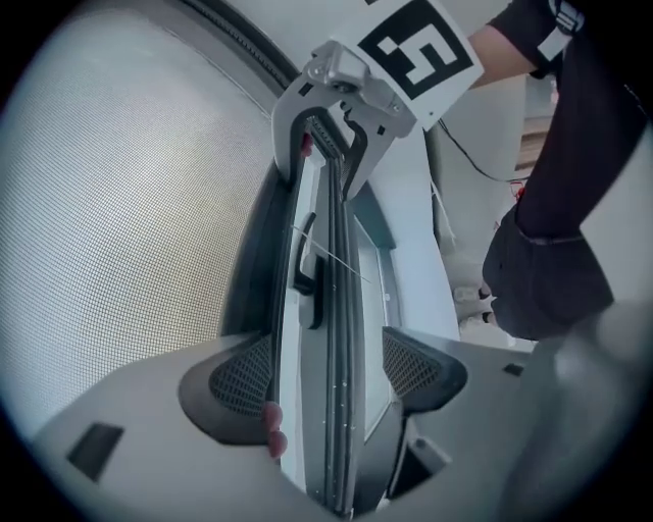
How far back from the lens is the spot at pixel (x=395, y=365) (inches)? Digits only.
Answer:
2.7
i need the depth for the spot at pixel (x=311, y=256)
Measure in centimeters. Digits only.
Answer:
24.6
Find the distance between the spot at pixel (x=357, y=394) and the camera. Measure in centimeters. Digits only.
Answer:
16.8
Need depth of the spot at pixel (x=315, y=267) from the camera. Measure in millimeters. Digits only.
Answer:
237
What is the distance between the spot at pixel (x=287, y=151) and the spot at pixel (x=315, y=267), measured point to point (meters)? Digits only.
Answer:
0.161
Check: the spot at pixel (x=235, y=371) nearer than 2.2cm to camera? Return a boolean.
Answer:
false
